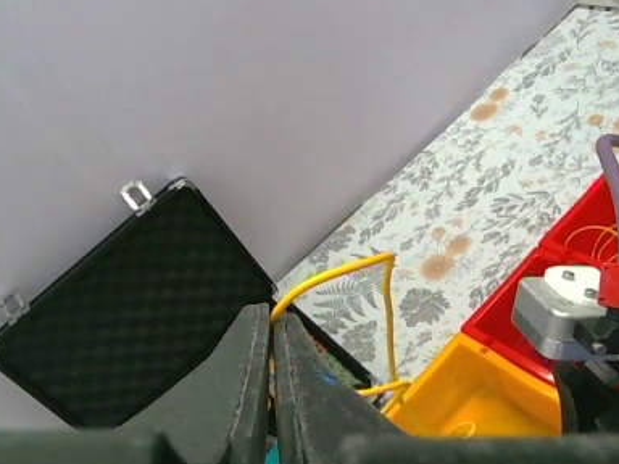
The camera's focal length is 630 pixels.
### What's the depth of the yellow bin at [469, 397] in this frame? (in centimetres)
64.2 cm

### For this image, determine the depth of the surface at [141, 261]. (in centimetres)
72.6 cm

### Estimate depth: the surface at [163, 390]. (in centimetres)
80.3 cm

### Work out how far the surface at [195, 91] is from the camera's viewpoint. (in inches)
28.5 in

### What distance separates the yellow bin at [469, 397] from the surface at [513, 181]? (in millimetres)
315 mm

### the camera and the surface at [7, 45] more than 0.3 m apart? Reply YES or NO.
YES

